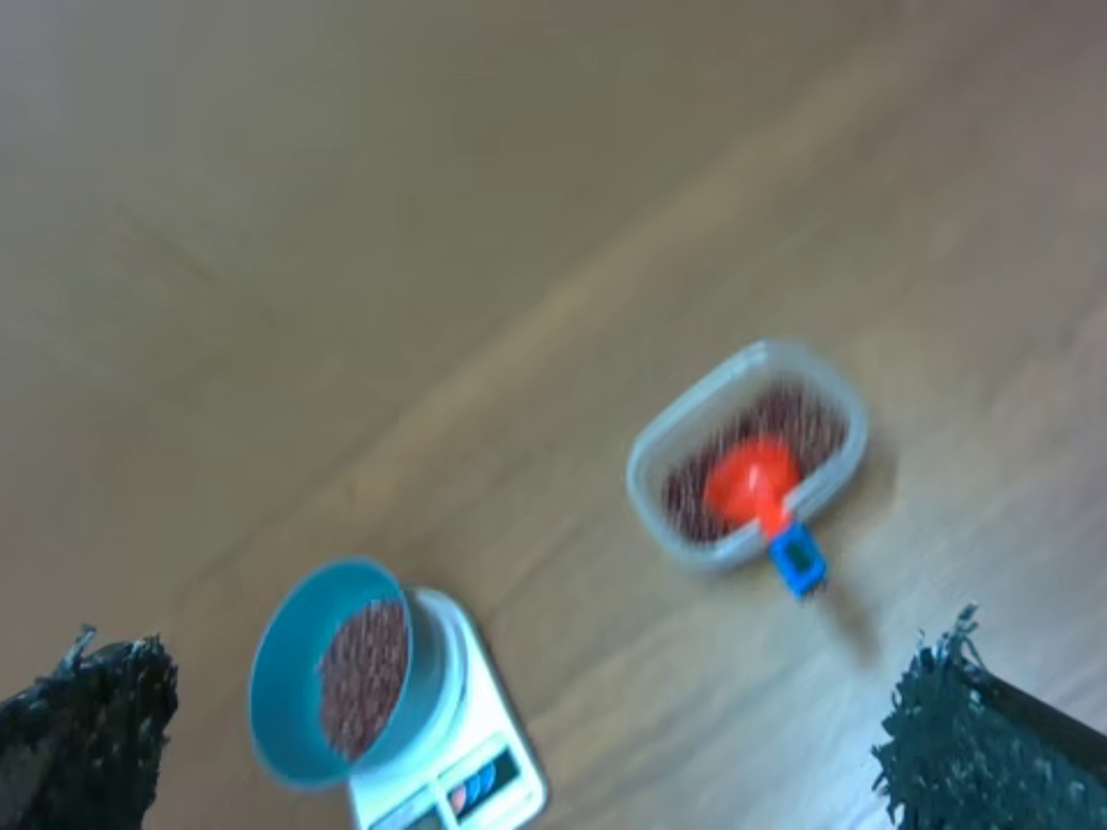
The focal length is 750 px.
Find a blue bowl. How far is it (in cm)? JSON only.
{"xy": [354, 584], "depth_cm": 62.1}
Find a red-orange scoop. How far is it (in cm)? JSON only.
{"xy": [755, 480], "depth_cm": 50.5}
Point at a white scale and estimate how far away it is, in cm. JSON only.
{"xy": [462, 782], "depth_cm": 55.7}
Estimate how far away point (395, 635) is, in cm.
60.9
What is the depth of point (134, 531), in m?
0.785
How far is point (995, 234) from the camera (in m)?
0.556
